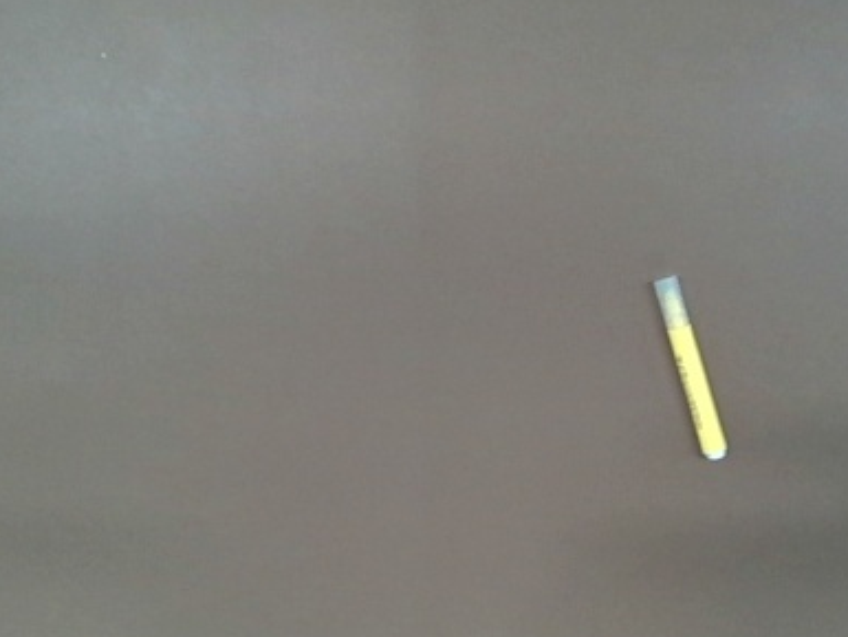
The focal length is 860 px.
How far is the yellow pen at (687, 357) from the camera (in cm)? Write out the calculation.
True size ~ 13.4 cm
Opposite edges: (665, 279), (717, 459)
Apparent size = sqrt((717 - 665)**2 + (459 - 279)**2) = 187 px
Distance from the camera = focal length * true size / apparent size = 860 * 13.4 / 187 = 61.6 cm
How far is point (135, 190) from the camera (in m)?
0.600
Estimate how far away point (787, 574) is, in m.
0.620
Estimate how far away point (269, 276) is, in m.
0.605
